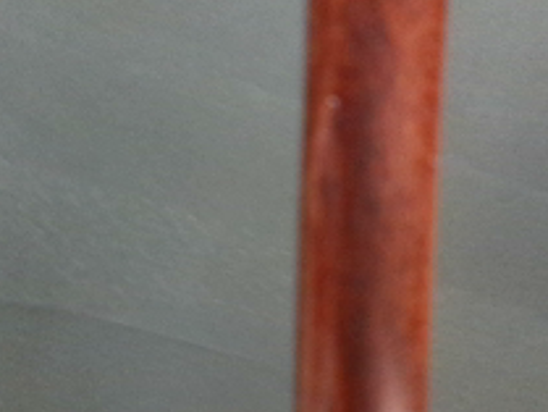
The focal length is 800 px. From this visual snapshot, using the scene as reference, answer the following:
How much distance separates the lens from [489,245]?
14.96 inches

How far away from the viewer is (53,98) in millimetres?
347

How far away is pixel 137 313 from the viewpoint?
0.377 meters

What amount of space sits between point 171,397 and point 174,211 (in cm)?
9.4

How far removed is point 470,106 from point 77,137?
0.575 ft

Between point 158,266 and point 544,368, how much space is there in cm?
19.7

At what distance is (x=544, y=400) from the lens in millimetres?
403

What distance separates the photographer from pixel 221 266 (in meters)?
0.374

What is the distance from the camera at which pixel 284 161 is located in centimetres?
36.4

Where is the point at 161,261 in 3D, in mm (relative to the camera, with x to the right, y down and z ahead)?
(-52, 26, 371)

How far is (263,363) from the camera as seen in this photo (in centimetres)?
38.8

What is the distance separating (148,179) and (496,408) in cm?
20.8

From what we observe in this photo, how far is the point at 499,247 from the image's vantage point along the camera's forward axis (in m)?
0.381

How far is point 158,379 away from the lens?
386mm

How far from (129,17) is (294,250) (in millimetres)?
127

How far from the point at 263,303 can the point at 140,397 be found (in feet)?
0.251

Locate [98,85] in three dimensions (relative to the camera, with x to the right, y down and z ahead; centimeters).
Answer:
(-7.5, -5.2, 34.8)

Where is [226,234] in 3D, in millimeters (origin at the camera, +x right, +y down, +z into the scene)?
(-22, 13, 370)
